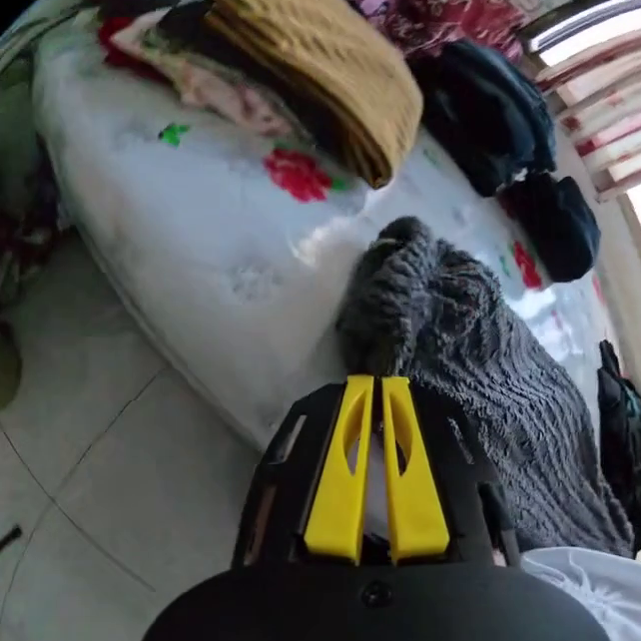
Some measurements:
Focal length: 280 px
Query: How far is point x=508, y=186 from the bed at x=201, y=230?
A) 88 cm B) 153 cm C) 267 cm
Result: A
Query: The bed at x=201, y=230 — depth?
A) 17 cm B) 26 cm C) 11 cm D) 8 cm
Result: B
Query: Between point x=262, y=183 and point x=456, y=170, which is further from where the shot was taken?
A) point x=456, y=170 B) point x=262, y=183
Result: A
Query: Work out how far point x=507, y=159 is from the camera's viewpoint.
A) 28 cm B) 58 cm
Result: B
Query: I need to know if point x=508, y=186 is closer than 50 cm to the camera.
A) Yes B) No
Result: B
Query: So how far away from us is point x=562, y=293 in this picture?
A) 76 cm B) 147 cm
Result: A
